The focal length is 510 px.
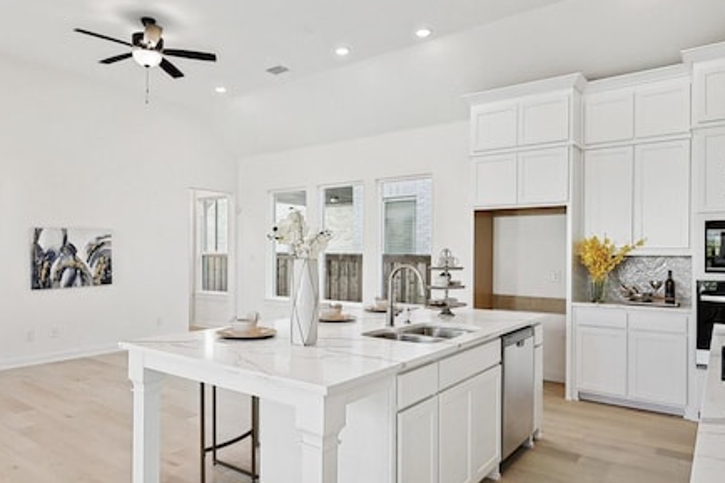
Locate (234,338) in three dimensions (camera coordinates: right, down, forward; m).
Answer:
(-0.63, 0.48, 2.46)

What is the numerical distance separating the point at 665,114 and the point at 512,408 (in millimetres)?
3060

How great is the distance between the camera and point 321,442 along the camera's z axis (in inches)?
68.0

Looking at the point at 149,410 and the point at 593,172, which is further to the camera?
the point at 593,172

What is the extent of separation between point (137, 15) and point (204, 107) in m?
2.96

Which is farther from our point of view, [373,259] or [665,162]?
[373,259]

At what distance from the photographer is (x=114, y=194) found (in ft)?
21.6

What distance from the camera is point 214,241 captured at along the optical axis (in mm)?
8928

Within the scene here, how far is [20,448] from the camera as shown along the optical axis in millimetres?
3307

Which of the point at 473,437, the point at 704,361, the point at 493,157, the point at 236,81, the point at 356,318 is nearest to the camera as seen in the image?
the point at 473,437

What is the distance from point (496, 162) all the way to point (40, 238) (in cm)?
524

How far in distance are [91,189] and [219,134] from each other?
88.5 inches

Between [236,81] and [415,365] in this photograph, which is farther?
[236,81]

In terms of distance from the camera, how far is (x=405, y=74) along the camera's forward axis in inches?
222

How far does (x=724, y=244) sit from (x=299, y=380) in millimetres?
3929

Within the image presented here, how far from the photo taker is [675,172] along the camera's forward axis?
456cm

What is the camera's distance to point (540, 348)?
3.71m

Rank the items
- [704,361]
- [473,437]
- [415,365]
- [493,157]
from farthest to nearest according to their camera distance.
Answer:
[493,157]
[704,361]
[473,437]
[415,365]

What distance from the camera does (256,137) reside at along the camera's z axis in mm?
7673

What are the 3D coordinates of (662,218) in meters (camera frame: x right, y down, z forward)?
(2.60, -0.20, 4.62)

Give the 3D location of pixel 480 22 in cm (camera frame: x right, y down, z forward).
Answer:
(101, -189, 453)

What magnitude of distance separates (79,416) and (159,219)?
364 centimetres

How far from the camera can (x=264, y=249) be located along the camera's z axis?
8109mm
